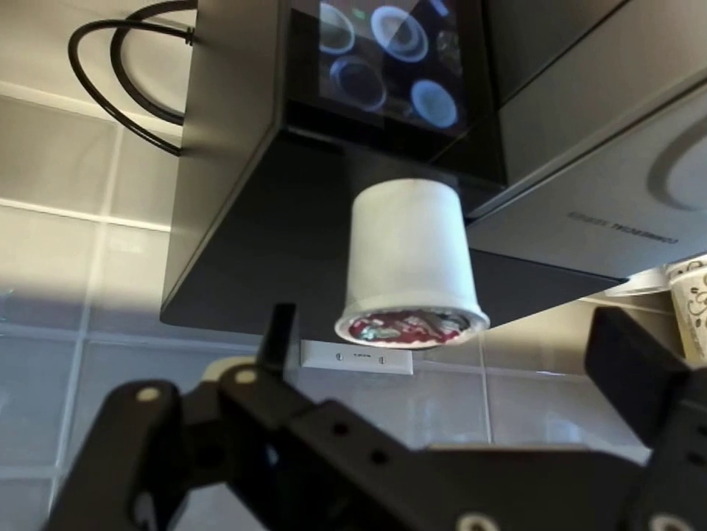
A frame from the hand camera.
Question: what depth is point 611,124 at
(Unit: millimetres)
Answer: I'd say 151 millimetres.

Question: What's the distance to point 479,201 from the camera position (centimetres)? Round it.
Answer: The camera is 19 centimetres from point 479,201.

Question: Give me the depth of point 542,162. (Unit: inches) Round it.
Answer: About 7 inches.

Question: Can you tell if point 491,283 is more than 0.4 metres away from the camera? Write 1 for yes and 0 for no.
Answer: 0

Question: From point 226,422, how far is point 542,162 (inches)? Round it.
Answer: About 5 inches.

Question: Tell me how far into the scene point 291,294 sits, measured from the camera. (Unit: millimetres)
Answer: Roughly 283 millimetres from the viewpoint.

